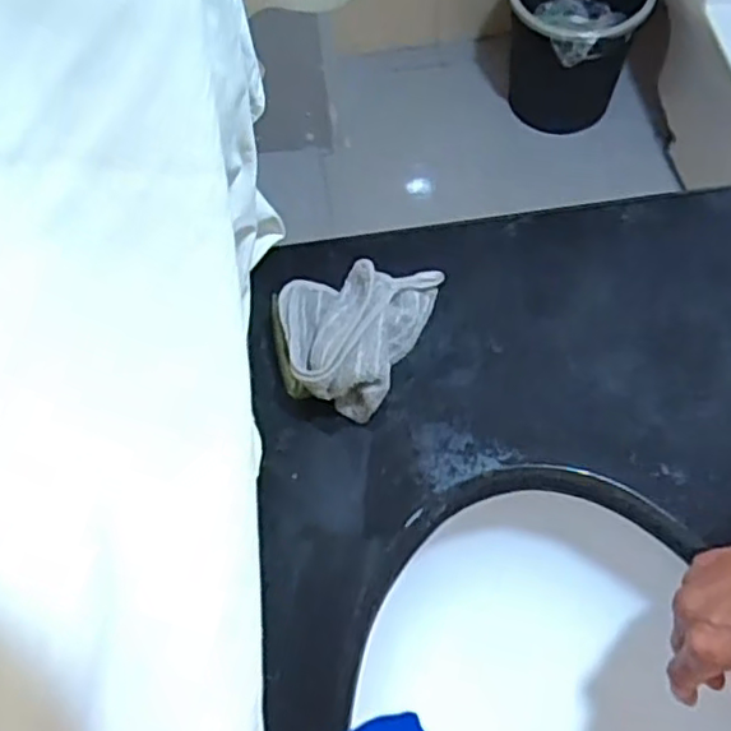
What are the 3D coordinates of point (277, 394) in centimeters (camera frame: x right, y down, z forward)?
(-6.8, 2.2, 60.8)

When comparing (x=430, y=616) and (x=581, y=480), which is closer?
(x=581, y=480)

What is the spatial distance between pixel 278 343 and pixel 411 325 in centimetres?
10.4

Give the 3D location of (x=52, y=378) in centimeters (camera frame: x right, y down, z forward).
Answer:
(-6.4, 0.3, 16.2)

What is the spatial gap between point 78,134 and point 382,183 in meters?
1.746

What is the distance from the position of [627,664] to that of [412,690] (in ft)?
0.577

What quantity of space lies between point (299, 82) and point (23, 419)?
1558 millimetres

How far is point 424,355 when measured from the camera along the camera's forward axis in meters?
0.622

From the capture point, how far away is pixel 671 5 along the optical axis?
145.4 centimetres

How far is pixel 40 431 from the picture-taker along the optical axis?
158 mm

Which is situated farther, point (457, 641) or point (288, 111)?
point (288, 111)

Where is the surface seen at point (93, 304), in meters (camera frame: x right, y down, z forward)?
(-0.059, -0.013, 0.169)

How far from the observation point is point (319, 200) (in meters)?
1.857

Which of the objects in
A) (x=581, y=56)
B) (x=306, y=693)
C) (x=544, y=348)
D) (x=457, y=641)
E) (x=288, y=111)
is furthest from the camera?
(x=288, y=111)

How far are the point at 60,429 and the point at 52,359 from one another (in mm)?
15

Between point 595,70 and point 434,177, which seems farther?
point 434,177

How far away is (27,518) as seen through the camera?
5.98 inches

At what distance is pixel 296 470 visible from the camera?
580mm

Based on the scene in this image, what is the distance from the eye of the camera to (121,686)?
0.590 ft

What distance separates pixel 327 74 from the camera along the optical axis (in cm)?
158.9

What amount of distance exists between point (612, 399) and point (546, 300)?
0.305 ft

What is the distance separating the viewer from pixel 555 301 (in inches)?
24.59

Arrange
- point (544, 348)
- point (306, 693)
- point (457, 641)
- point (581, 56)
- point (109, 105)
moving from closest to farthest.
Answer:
1. point (109, 105)
2. point (306, 693)
3. point (544, 348)
4. point (457, 641)
5. point (581, 56)
